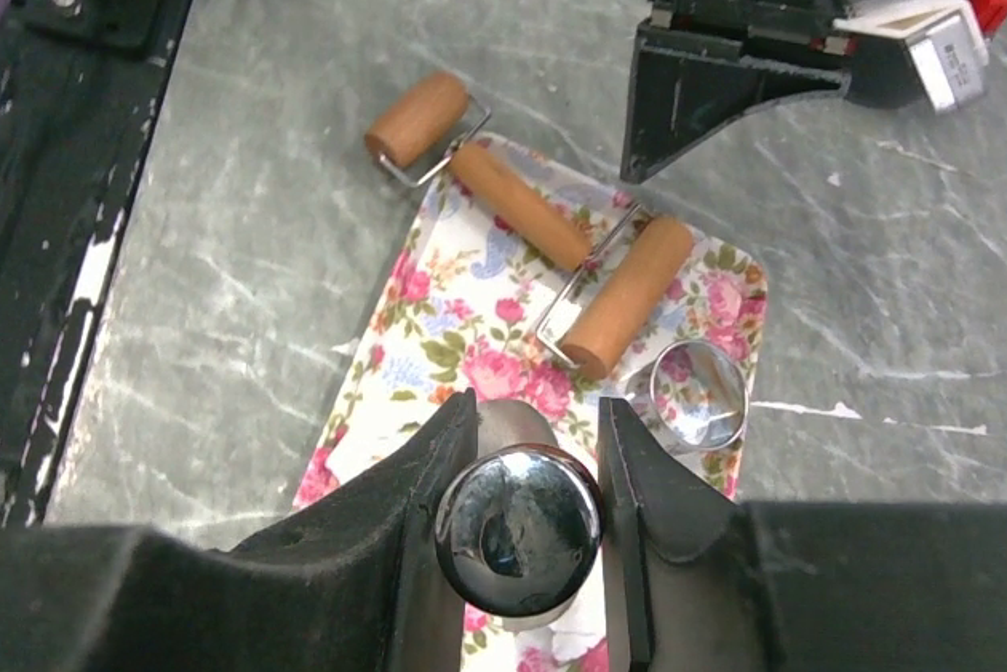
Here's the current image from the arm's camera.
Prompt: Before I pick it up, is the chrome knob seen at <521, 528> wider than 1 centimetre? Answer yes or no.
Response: Yes

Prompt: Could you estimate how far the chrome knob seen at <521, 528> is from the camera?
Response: It's 9.8 centimetres away.

